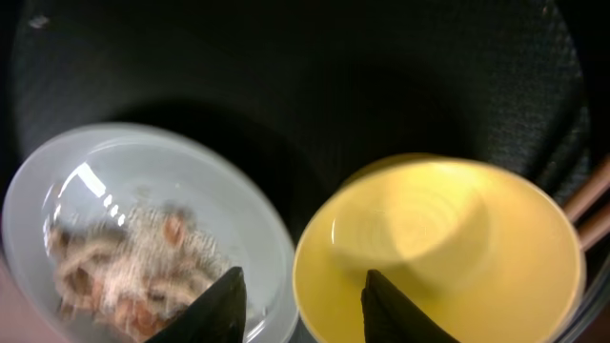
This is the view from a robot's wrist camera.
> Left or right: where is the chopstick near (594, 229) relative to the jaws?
My answer: right.
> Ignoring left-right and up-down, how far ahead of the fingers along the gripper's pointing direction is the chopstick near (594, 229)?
4.8 cm or so.
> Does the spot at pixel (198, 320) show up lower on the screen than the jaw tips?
Yes.
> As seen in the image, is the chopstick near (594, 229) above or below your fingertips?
The chopstick near (594, 229) appears above the fingertips in the image.
